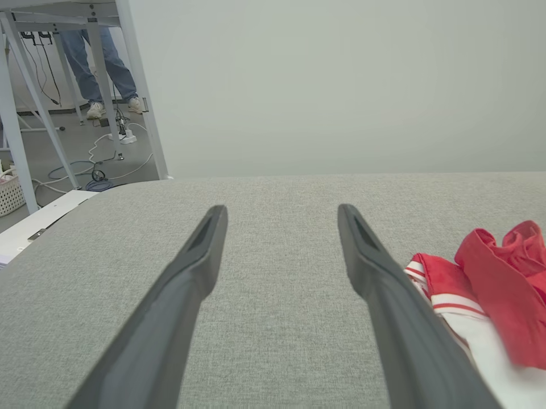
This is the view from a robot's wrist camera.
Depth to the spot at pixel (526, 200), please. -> 38.2 centimeters
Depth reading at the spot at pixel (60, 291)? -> 28.3 centimeters
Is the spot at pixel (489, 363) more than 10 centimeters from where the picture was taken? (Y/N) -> Y
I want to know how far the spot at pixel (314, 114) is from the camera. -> 67.2 centimeters
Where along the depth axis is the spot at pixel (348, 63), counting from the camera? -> 60.6 centimeters
